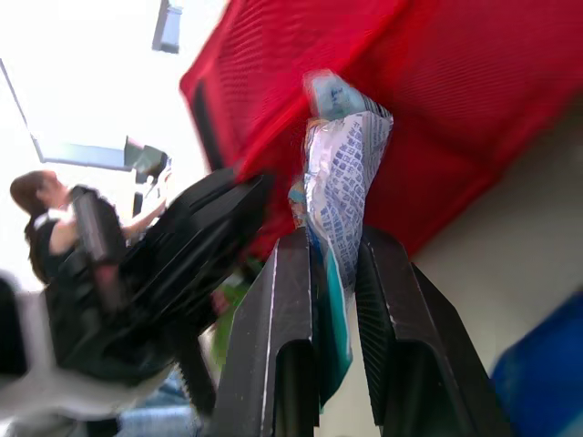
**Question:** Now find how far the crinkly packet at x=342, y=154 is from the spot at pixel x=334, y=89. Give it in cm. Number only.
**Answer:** 2.3

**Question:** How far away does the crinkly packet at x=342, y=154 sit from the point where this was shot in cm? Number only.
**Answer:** 7.6

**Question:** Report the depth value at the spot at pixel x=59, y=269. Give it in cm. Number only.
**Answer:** 12.9

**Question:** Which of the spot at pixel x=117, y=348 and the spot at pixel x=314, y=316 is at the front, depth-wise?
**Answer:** spot at pixel x=314, y=316

